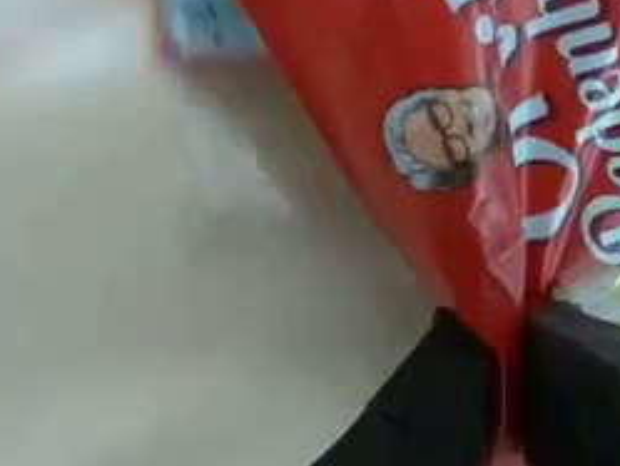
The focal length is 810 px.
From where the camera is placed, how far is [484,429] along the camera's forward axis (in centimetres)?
7.4

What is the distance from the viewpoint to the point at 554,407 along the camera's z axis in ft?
0.23

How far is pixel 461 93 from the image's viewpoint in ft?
0.32

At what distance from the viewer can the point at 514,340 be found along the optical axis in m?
0.09

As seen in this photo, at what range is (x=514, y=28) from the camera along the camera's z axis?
102 millimetres

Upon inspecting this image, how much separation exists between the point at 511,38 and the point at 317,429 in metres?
0.06

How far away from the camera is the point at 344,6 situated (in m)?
0.10

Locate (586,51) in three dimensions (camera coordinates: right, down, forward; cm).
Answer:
(3.7, -2.4, 10.4)

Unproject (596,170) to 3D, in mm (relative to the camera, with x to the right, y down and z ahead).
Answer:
(39, -8, 105)

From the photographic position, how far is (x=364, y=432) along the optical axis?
70mm

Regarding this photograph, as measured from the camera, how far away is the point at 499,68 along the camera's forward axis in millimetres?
100

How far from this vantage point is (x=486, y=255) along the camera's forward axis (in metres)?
0.10

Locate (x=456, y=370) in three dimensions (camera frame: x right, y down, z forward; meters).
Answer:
(0.015, 0.014, 0.081)
